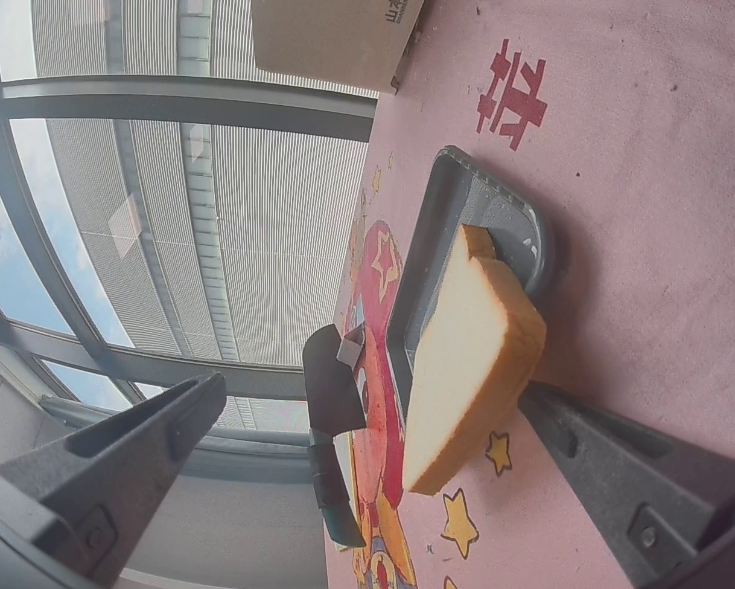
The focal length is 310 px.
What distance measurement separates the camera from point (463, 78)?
0.151 metres

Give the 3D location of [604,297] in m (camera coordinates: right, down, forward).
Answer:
(0.067, 0.004, 0.077)

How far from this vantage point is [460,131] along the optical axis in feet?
0.522

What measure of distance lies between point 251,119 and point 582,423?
2.306 ft

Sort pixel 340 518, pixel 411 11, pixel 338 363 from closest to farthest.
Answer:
pixel 411 11 → pixel 340 518 → pixel 338 363

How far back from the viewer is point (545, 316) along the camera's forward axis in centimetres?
10.0

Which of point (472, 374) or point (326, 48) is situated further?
point (326, 48)

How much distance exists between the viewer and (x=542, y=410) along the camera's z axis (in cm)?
8.9

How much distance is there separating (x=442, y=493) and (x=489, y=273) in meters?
0.137

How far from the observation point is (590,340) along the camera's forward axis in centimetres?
8.2

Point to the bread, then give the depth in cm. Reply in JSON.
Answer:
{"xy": [472, 356], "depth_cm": 9.3}

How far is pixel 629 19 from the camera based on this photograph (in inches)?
2.00

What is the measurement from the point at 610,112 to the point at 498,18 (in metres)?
0.096

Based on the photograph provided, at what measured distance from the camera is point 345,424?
13.84 inches

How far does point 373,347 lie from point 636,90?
1.008ft

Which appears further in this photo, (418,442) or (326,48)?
(326,48)

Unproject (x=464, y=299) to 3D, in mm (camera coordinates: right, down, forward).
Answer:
(35, 2, 111)

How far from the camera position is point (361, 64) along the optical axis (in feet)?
0.821
